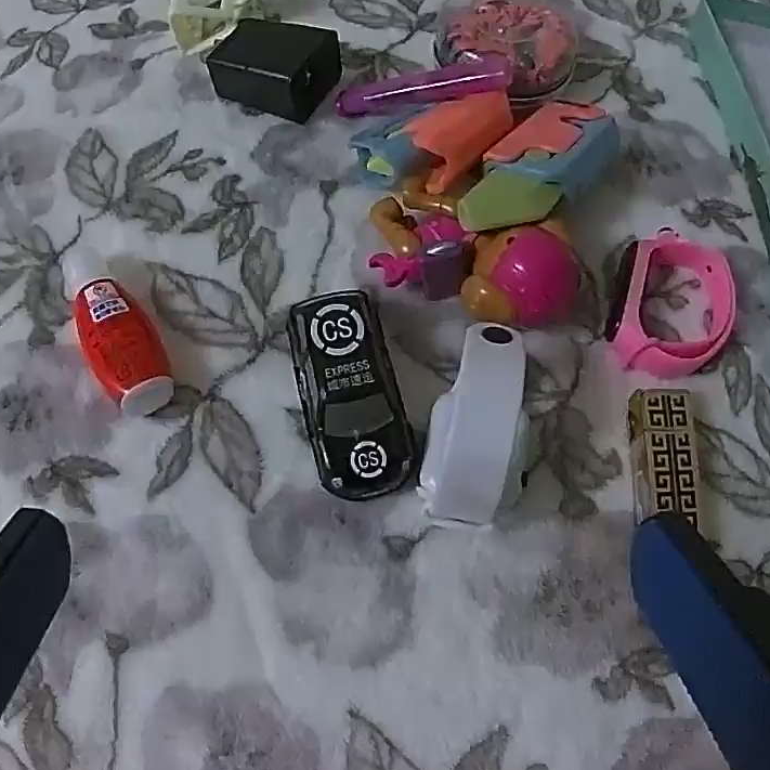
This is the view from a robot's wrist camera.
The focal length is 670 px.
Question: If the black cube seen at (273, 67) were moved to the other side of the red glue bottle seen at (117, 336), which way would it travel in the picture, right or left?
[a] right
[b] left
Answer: [b] left

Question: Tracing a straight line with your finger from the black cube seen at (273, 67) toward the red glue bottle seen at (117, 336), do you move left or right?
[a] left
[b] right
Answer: [a] left

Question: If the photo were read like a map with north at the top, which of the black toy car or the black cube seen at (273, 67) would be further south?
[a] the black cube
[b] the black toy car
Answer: [b] the black toy car

